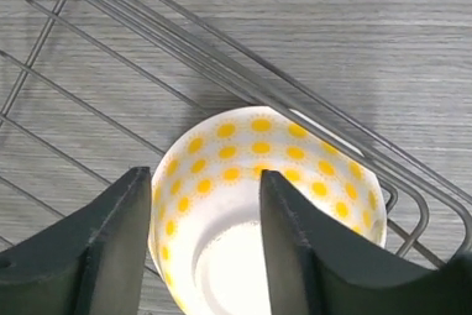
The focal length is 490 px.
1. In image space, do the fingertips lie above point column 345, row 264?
Yes.
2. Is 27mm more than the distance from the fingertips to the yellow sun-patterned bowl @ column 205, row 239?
No.
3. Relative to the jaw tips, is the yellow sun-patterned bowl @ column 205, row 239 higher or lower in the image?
Lower.
